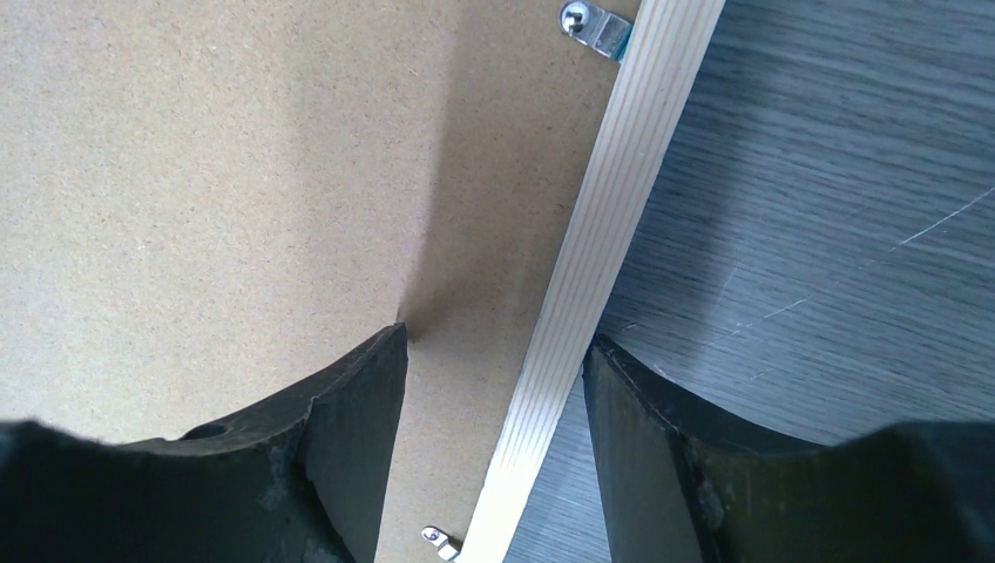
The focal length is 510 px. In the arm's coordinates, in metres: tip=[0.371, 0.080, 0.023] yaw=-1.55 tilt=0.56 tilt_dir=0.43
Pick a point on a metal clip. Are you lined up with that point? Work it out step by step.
Metal clip: pixel (598, 28)
Spot straight below the gripper: (497, 327)
Gap right in the picture ≈ 0.025 m
Gap up in the picture ≈ 0.083 m
Picture right, in the arm's axes = (cos(yaw), sin(yaw)) = (cos(-1.55), sin(-1.55)) = (0.021, -1.000)
Picture up, in the arm's axes = (-sin(yaw), cos(yaw)) = (1.000, 0.021)
Move = gap right × picture right + gap up × picture up = 0.025 × (0.021, -1.000) + 0.083 × (1.000, 0.021) = (0.084, -0.023) m
Goal = tip + move = (0.371, 0.080) + (0.084, -0.023) = (0.455, 0.057) m
Length of the move = √(0.084² + (-0.023)²) = 0.087 m
Lined up (within 0.02 m)? 0.087 ≥ 0.02, so no
